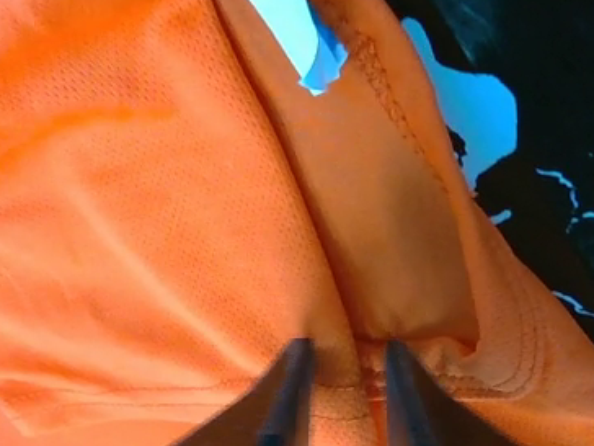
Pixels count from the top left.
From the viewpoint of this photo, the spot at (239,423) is 10cm away.
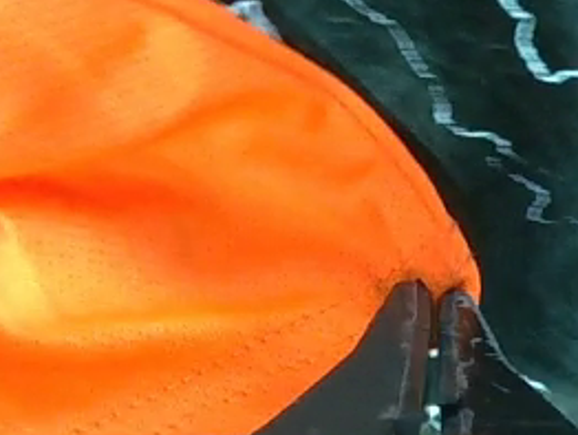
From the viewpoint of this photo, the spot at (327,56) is 15cm away.
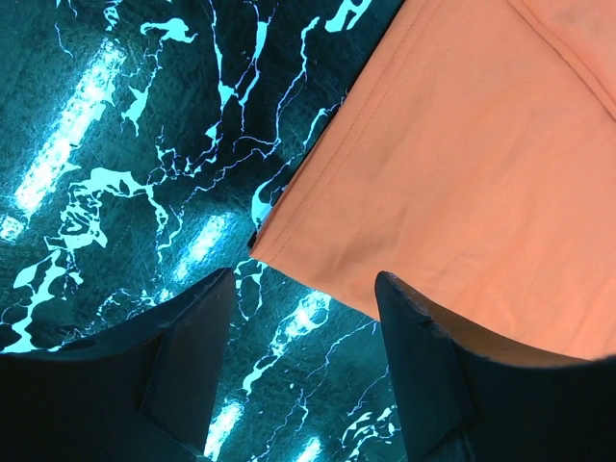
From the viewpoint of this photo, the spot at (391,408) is 31cm away.
